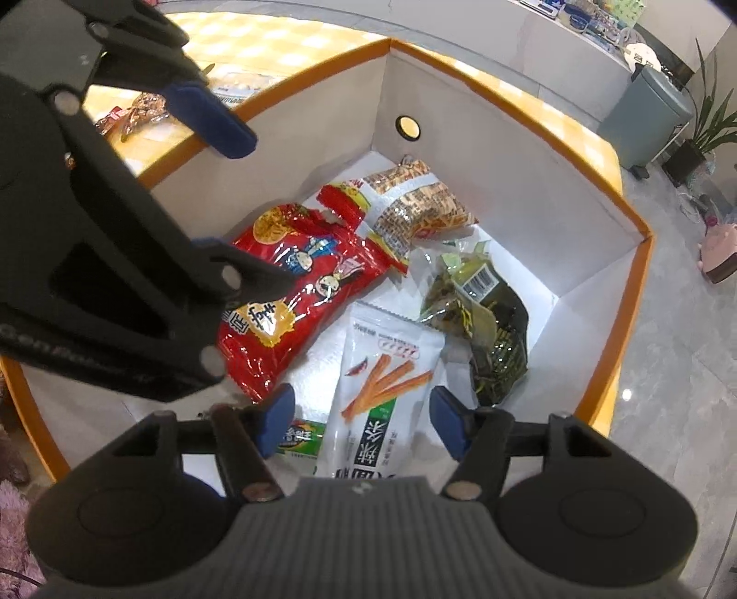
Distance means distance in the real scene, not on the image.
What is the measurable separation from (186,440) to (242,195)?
0.517ft

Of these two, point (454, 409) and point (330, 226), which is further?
point (330, 226)

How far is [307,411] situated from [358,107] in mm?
210

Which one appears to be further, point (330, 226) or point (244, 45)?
point (244, 45)

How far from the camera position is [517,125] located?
17.1 cm

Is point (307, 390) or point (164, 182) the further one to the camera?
point (307, 390)

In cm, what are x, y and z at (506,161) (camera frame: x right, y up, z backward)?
(9.5, 9.8, -20.0)

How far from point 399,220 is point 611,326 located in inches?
5.57

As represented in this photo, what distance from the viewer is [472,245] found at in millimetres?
250

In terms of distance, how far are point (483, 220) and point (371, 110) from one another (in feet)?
0.40

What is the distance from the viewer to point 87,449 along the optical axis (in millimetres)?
173

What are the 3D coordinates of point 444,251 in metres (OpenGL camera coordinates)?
(0.055, 0.040, -0.229)

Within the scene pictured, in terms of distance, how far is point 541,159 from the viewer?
178 millimetres

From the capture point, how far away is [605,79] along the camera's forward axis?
82.9 centimetres

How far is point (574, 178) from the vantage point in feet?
0.56

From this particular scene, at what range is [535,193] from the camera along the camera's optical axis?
0.660ft

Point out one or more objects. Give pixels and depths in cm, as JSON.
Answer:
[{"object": "white packet", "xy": [382, 387], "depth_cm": 18.9}]

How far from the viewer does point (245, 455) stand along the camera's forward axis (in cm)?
6.7
